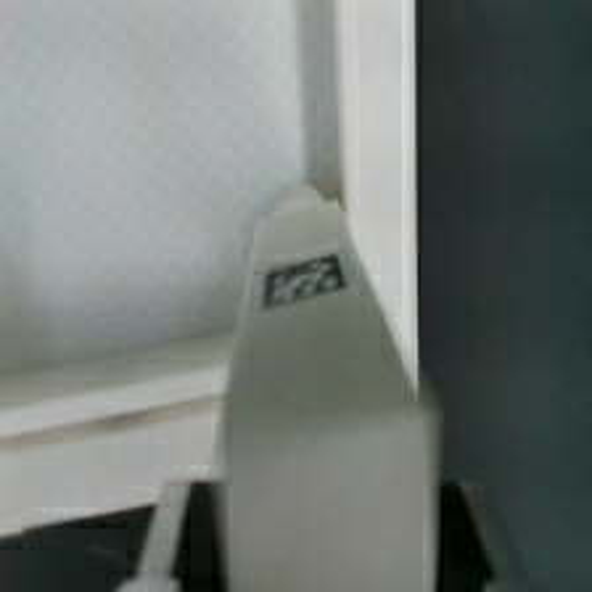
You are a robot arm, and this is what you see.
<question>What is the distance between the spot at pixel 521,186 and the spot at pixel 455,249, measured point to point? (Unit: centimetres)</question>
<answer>3.3 centimetres</answer>
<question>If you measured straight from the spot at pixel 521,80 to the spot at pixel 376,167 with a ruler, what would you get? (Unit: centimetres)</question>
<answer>7.6 centimetres</answer>
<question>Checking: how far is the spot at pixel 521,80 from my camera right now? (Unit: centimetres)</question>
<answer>18.6 centimetres</answer>
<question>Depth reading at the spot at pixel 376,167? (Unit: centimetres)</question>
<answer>16.4 centimetres</answer>
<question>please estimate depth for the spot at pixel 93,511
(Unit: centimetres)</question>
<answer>17.8 centimetres</answer>
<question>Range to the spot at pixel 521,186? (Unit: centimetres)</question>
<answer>19.3 centimetres</answer>
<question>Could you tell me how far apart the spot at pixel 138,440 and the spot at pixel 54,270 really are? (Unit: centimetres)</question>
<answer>6.1 centimetres</answer>
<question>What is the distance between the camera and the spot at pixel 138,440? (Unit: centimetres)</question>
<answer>17.6 centimetres</answer>
